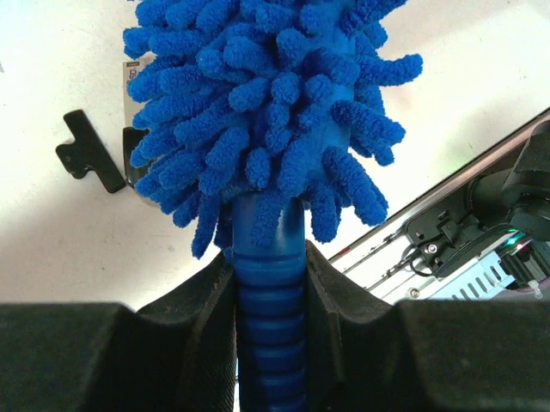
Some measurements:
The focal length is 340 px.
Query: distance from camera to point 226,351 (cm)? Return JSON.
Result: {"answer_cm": 8.9}
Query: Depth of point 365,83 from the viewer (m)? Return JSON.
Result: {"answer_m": 0.107}
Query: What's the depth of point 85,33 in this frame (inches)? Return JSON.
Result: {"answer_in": 15.1}
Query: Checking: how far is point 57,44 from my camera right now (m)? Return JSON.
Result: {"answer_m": 0.380}
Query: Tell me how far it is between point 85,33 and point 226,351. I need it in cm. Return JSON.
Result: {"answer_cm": 42.9}
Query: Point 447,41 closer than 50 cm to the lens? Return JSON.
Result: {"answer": true}
